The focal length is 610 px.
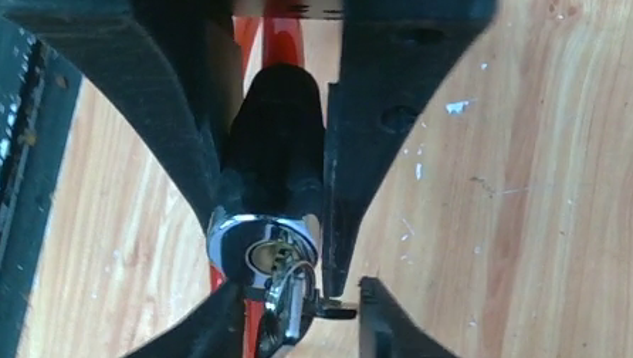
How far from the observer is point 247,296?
13.8 centimetres

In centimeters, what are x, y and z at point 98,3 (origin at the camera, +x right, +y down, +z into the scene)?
(-3.1, -2.5, 8.8)

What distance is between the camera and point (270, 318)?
0.412 ft

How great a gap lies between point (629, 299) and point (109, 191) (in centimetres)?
30.0

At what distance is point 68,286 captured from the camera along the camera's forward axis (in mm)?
360

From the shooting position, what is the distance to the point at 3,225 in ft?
1.253

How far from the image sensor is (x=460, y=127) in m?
0.345

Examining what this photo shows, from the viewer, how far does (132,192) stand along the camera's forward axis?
365 mm

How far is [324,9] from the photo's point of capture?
0.154m

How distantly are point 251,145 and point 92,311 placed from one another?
0.844 ft

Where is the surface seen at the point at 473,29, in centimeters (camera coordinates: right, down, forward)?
(2.3, -2.2, 9.0)

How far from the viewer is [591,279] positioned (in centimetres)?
32.2

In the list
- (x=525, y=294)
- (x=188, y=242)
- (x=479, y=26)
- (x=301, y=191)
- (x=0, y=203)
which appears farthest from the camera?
(x=0, y=203)

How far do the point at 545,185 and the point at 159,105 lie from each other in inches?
10.36

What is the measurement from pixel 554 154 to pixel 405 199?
86mm

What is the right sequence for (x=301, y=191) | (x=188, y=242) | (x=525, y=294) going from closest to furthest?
(x=301, y=191), (x=525, y=294), (x=188, y=242)

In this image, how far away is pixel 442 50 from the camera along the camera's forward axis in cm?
9.8

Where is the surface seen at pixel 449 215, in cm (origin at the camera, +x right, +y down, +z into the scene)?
(7.4, 2.0, 33.7)

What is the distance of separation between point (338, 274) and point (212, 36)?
75 millimetres

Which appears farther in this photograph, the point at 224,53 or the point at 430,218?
the point at 430,218

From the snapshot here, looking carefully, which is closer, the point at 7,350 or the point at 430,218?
the point at 430,218

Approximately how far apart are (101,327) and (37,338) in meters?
0.040

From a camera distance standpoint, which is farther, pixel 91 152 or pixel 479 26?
pixel 91 152
